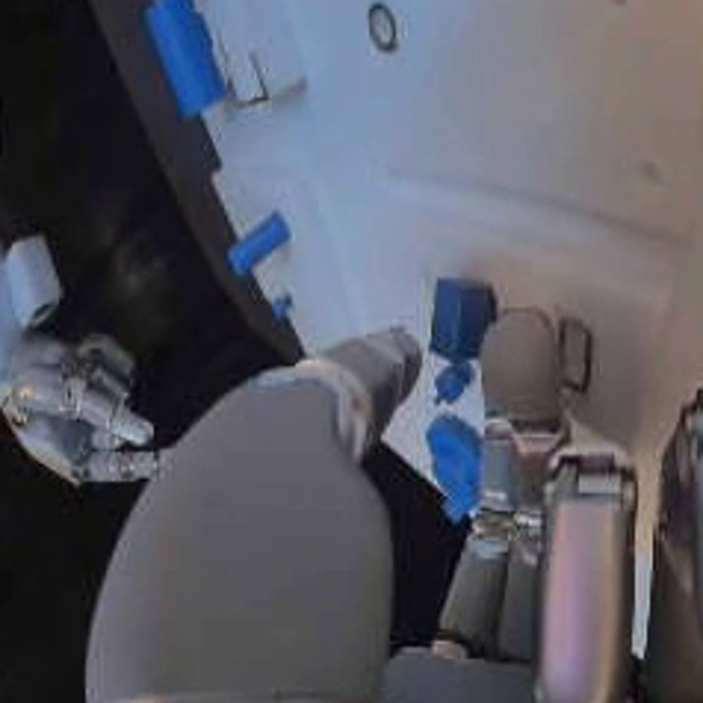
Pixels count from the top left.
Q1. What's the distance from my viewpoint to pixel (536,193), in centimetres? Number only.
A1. 10.2

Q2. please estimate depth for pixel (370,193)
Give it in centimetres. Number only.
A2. 17.6

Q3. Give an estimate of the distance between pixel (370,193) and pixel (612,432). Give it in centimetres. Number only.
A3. 12.6

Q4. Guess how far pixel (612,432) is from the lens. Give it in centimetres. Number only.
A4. 12.0

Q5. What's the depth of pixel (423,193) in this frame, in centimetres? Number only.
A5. 14.7

